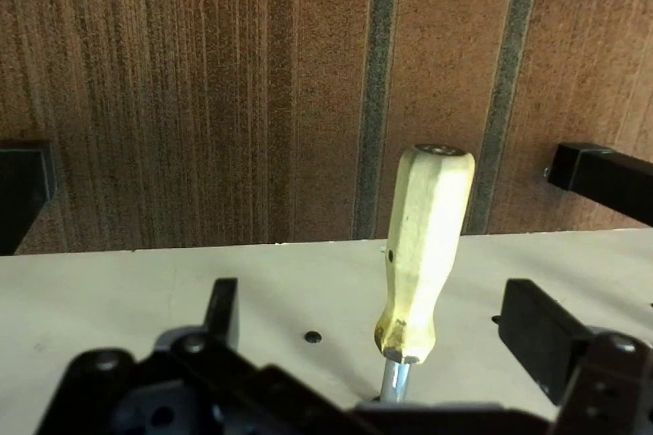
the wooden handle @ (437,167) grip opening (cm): 3.4
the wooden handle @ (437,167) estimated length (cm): 11.6
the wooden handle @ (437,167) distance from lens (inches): 9.0
